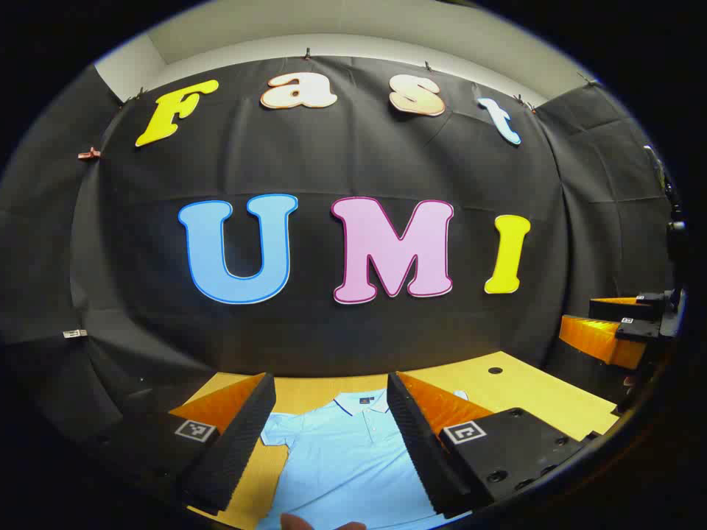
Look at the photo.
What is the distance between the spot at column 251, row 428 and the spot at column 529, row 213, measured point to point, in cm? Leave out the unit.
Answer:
100.4
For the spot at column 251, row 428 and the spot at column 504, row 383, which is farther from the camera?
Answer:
spot at column 504, row 383
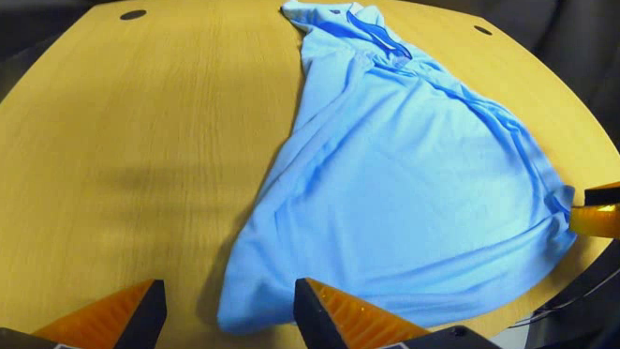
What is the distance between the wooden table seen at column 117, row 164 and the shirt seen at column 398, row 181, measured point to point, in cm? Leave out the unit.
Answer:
22.3
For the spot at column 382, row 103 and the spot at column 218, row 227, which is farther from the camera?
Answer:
spot at column 382, row 103
